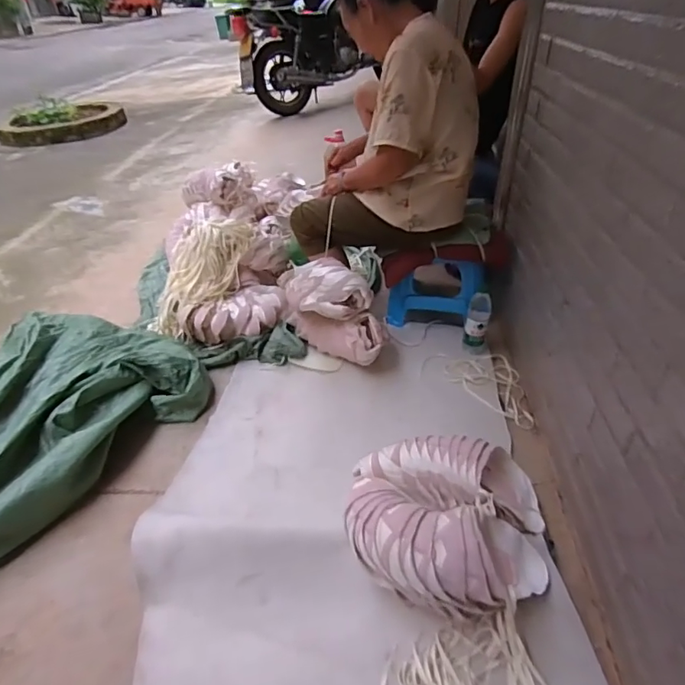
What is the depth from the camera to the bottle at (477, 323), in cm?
144.4
